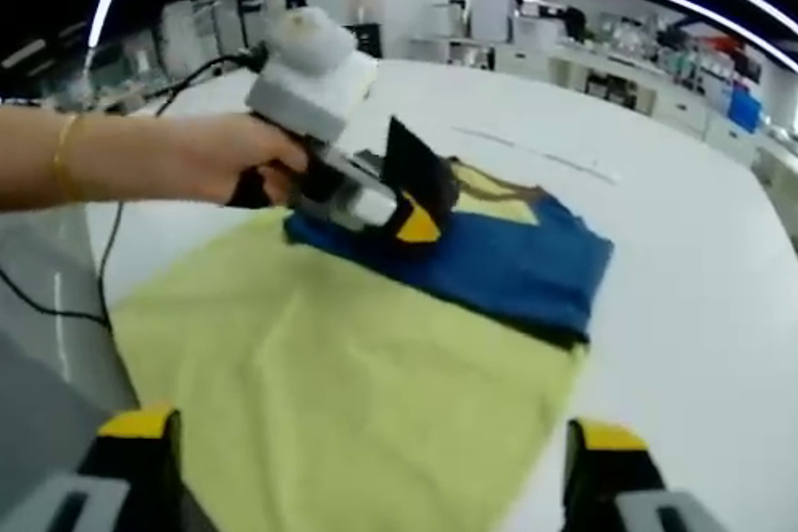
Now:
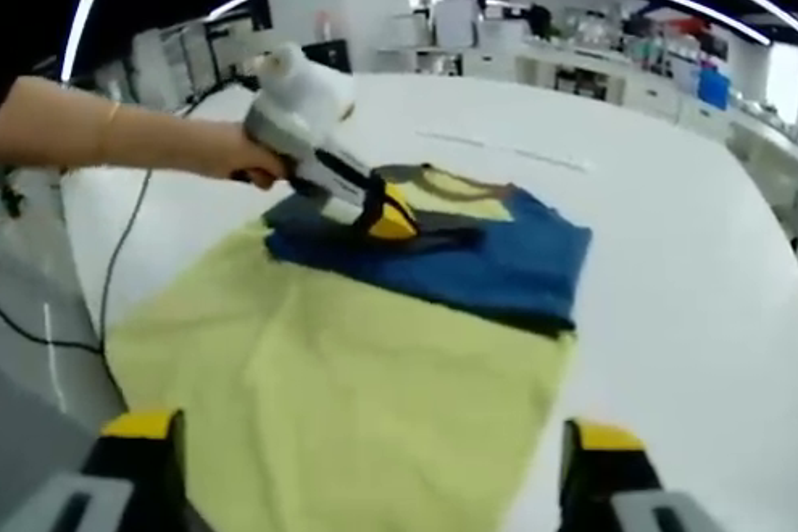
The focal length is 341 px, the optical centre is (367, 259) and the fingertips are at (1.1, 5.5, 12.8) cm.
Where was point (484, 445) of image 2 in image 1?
[489, 451]
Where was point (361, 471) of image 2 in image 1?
[364, 469]
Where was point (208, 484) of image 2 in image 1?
[207, 475]
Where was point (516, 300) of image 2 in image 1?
[533, 308]
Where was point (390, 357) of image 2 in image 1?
[402, 355]
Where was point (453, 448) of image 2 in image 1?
[458, 452]
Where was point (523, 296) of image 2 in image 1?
[540, 304]
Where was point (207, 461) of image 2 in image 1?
[207, 451]
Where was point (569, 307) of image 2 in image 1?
[586, 320]
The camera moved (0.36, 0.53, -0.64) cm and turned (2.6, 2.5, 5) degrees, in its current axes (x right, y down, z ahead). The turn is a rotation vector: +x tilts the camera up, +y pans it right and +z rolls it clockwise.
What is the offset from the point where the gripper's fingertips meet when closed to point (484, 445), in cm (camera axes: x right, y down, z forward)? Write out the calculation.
Same point in image 1: (489, 451)
Lens distortion: too large to triangulate
Depth by eye ~ 16.9 cm
Right of the camera ~ 6.8 cm
Down from the camera ~ 10.9 cm
From the fingertips = (right, down, depth) - fingertips = (6.8, 10.9, 16.9) - (1.1, 5.5, 12.8) = (5.7, 5.4, 4.1) cm
Between the fingers? no
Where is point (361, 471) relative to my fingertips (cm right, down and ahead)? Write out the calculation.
Same point in image 1: (364, 469)
Lens distortion: noticeable, but triangulation still works here
Corrected for the turn = (364, 469) rotated by (-2.6, -2.5, -5) degrees = (368, 491)
Disparity in y = 491 - 471 = 20 px
Pixels from centre = 491 - 259 = 232 px
Depth = (focal length * move down - pixels from centre * move ahead) / disparity = (341 * 0.53 - 232 * (-0.64)) / 20 = (180.73 - (-148.48)) / 20 = 329.21 / 20 = 16.5 cm
Right of the camera ~ -0.3 cm
Down from the camera ~ 12.0 cm
From the fingertips = (right, down, depth) - fingertips = (-0.3, 12.0, 16.5) - (1.1, 5.5, 12.8) = (-1.4, 6.5, 3.7) cm
Between the fingers? no
